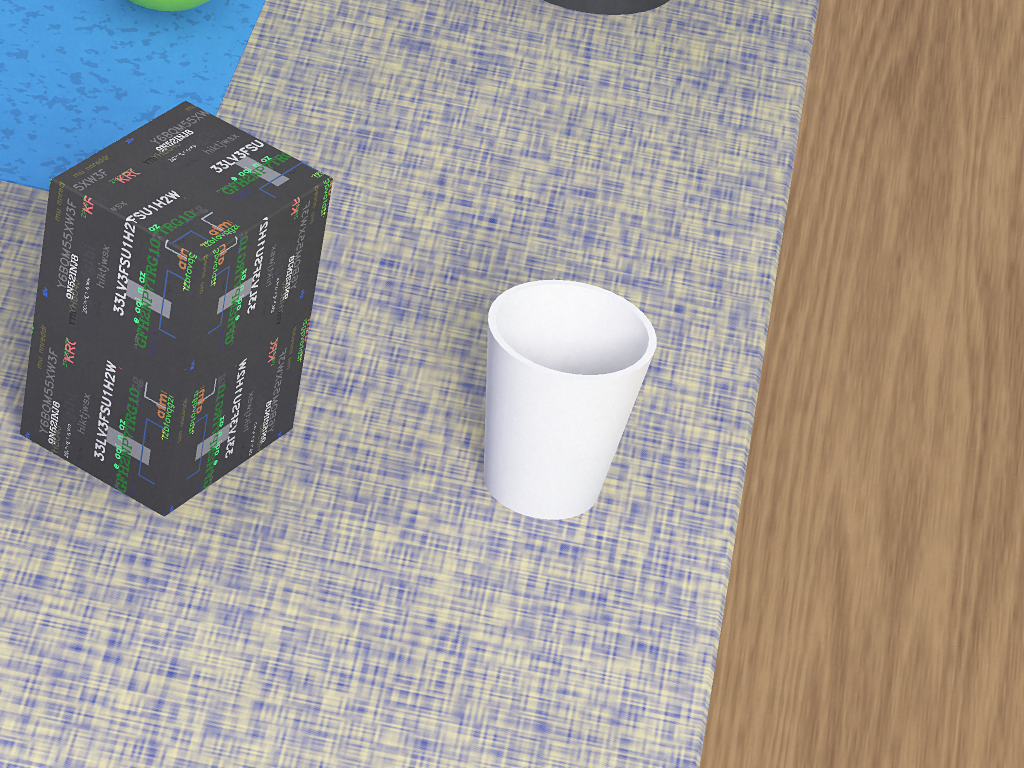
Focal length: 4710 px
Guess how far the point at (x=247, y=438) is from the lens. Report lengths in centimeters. 183 cm
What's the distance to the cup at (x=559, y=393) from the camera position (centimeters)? 179 cm
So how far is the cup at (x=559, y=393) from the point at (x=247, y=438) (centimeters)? 13 cm
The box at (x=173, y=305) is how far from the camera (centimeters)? 175 cm
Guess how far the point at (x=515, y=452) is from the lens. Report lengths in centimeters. 182 cm
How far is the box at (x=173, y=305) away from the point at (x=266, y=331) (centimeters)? 6 cm
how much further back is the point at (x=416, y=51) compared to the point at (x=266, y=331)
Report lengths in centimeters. 30 cm
